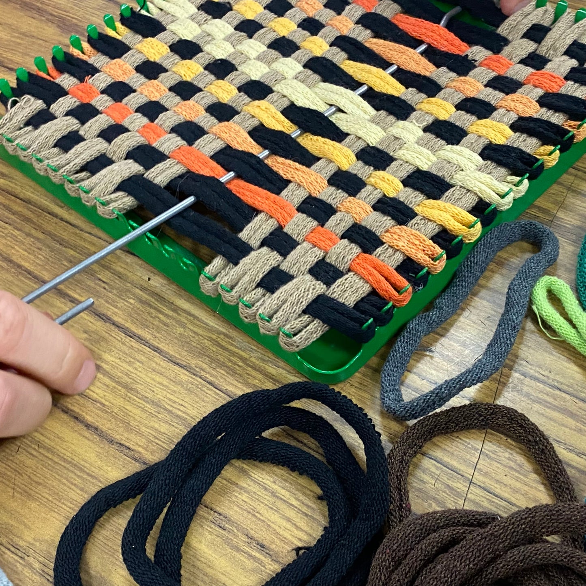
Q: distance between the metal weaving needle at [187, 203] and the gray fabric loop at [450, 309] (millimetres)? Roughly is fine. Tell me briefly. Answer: That's roughly 116 millimetres.
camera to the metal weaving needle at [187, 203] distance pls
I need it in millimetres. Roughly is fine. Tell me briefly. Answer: About 371 millimetres.
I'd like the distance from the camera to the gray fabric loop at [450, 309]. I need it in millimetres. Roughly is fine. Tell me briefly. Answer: It's roughly 370 millimetres from the lens.
